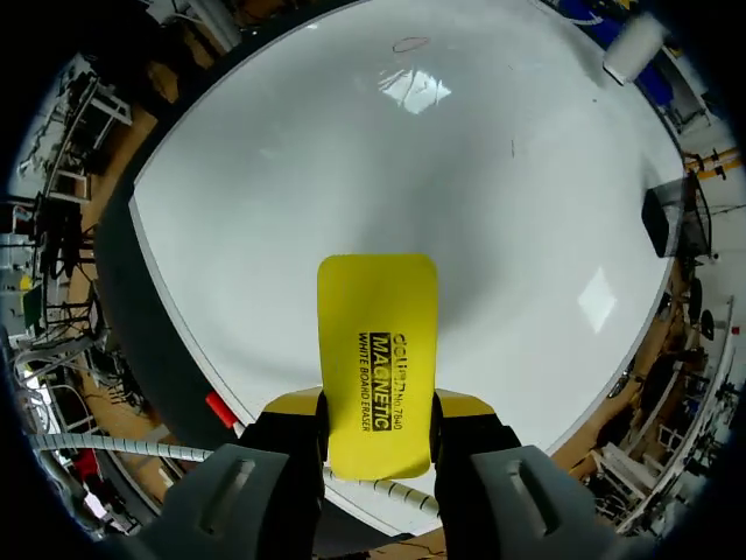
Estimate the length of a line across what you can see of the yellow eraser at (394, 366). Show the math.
Actual span ≈ 4.3 cm
Edge pixels: (322, 366), (434, 366)
Span in the image = 434 - 322 = 112 px
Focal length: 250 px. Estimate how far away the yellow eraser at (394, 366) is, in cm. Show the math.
Distance from the camera = focal length · actual span / span in the image = 250 · 4.3 / 112 = 9.6 cm
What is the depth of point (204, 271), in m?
0.181
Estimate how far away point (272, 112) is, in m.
0.175
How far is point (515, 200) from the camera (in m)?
0.168
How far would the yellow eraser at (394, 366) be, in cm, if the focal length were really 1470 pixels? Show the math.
Distance from the camera = focal length · actual span / span in the image = 1470 · 4.3 / 112 = 56.4 cm
